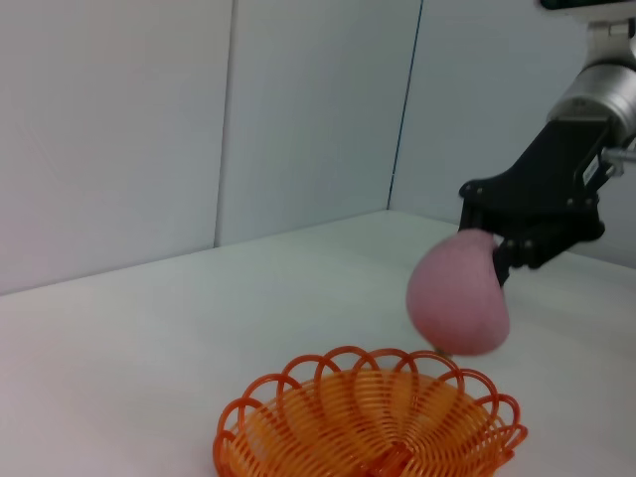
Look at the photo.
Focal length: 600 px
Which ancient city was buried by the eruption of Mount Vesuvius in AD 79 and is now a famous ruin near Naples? The city was Pompeii.
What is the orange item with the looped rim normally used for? Holding fruit or small items
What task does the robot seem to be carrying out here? Placing a pink object in a basket
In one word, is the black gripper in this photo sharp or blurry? Blurry
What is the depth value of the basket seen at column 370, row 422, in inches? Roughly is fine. 13 inches
